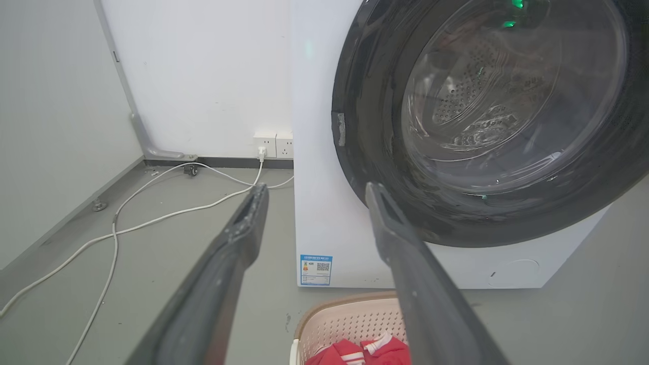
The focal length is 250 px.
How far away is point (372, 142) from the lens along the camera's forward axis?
1.169 feet

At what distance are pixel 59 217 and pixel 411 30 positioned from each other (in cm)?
102.7

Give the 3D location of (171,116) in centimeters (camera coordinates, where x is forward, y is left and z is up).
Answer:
(101.0, 62.1, 24.1)

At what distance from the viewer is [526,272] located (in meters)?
0.576

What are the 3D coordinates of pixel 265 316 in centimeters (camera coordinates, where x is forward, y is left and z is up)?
(57.7, 13.4, -33.2)

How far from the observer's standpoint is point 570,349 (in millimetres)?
497

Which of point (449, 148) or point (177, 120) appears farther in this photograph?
point (177, 120)

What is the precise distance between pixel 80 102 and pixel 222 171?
53.7 cm

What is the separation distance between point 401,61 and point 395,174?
163 millimetres

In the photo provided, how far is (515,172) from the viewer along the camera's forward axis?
1.366 ft

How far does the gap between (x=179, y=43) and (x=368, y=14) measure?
83.7cm

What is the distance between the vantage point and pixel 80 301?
1.939 feet

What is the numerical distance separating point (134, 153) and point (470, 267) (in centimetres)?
123.1

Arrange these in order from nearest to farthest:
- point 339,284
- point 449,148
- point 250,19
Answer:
point 449,148
point 339,284
point 250,19

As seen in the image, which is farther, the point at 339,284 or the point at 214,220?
the point at 214,220

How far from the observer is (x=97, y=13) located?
757 millimetres

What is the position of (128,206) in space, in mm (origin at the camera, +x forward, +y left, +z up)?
(911, 729, -117)

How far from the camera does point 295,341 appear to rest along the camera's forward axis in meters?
0.374

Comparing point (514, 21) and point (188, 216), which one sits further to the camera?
point (188, 216)

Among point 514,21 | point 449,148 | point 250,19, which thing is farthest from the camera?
point 250,19

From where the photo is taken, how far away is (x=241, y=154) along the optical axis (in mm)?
1126

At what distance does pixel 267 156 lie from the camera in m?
1.093

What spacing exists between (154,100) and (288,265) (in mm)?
831
